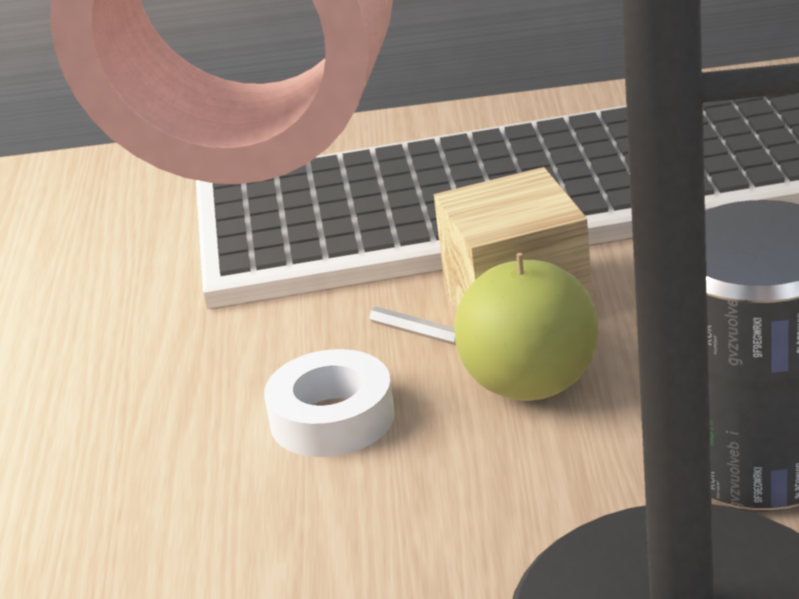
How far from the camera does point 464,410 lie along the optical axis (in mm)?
783

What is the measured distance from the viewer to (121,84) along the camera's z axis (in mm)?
557

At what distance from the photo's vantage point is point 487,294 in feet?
2.49

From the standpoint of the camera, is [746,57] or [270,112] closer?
[270,112]

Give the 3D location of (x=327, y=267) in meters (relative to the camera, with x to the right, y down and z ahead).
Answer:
(-0.037, -0.017, 0.879)

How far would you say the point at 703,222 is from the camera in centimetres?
54.3

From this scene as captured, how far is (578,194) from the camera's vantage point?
0.91 m

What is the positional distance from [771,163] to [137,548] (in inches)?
15.95

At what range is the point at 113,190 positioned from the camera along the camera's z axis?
1009 mm

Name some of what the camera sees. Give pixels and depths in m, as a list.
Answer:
- keyboard (396,185): 0.939 m

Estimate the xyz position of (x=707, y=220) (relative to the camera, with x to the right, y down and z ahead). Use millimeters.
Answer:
(125, -32, 687)

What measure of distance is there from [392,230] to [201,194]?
12.6 cm

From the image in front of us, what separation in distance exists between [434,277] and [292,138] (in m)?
0.34

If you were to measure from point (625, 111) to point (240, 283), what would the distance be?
0.26m

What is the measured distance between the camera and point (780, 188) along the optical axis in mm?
893

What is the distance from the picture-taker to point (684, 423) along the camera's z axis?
0.58 m

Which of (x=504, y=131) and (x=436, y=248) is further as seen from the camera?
(x=504, y=131)

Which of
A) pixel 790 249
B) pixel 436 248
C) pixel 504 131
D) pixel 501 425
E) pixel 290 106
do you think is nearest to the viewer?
pixel 290 106
